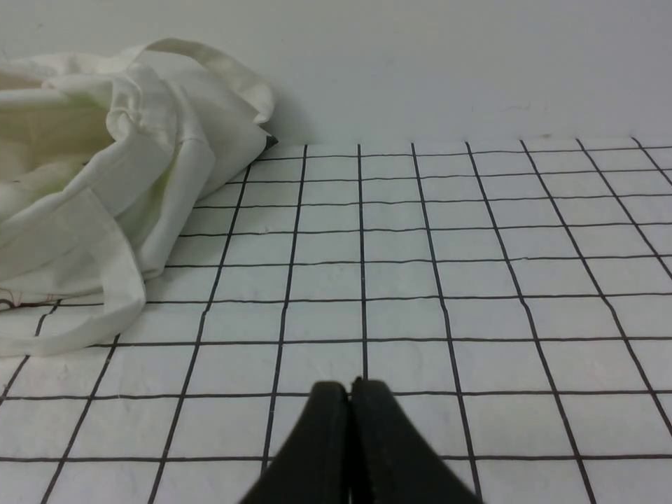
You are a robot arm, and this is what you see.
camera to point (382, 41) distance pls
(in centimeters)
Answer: 52.6
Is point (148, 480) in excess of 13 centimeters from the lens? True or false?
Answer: true
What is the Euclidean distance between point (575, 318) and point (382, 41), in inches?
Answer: 11.0
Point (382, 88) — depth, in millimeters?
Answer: 549
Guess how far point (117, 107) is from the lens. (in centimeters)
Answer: 41.5
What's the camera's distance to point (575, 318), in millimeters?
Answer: 371
